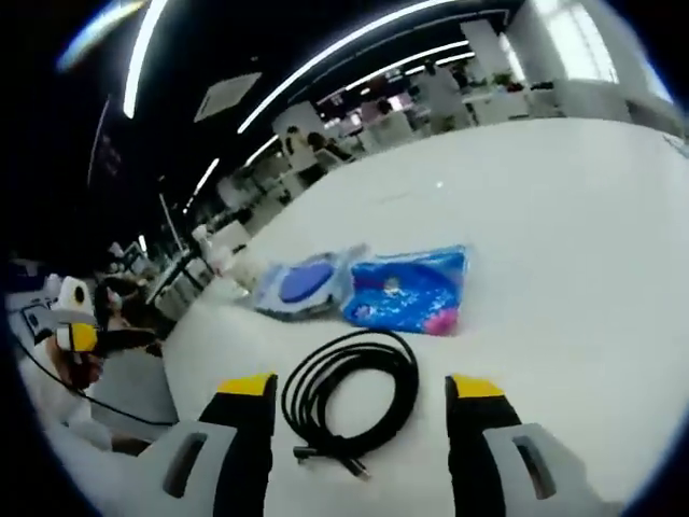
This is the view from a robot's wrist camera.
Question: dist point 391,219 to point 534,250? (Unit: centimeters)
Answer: approx 24.8 cm

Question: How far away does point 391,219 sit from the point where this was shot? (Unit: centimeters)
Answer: Looks like 38.9 cm.

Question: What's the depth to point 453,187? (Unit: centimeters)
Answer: Estimated at 37.4 cm.

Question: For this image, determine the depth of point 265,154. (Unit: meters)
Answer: Roughly 4.309 m from the viewpoint.

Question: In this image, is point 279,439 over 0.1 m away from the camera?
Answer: yes

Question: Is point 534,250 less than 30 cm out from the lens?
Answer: yes

